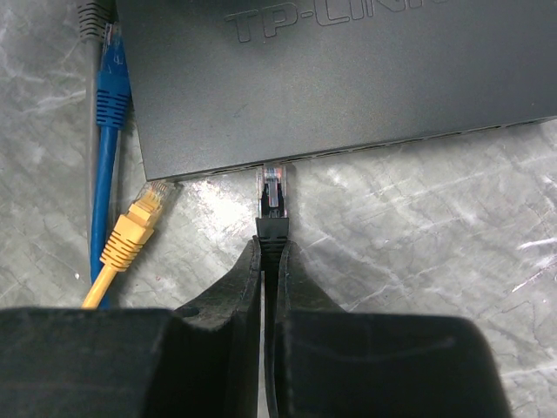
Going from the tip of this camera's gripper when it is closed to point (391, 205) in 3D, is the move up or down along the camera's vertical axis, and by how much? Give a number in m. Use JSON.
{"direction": "up", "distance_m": 0.019}

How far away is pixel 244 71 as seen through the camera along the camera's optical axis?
0.124 metres

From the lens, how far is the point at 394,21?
0.383ft

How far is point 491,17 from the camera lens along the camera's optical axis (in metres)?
0.113

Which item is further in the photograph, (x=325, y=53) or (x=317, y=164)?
(x=317, y=164)

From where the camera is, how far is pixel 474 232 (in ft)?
0.472

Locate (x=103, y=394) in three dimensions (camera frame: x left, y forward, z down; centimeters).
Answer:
(1.6, 2.9, 1.6)

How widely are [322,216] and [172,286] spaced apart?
3.02 inches

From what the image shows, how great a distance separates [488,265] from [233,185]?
11.5cm

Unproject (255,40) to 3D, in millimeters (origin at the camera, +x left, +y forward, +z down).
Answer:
(11, 122, -60)

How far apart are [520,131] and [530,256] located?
0.053m

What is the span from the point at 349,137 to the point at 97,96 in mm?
112

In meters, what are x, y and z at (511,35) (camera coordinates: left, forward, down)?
(-0.076, 0.113, -0.057)

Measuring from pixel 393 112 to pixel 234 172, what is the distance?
7.1 cm

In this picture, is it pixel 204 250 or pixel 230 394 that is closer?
pixel 230 394

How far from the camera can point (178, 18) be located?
124mm

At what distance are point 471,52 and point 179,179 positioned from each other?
12.2 centimetres

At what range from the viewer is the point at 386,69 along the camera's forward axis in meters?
0.119

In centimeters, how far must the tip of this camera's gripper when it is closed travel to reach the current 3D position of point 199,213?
3.8

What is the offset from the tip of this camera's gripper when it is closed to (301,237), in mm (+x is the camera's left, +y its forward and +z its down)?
(-13, 3, -5)

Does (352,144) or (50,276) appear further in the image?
(50,276)

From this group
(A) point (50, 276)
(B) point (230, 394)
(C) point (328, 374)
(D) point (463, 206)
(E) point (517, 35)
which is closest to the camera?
(C) point (328, 374)

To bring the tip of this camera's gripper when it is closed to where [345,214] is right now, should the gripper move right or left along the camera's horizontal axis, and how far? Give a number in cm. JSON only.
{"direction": "right", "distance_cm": 3.2}

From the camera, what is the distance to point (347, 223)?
0.149 meters

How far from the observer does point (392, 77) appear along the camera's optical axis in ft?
0.390

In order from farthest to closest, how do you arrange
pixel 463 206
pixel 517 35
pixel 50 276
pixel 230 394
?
pixel 50 276 > pixel 463 206 > pixel 517 35 > pixel 230 394

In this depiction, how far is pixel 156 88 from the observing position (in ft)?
0.419
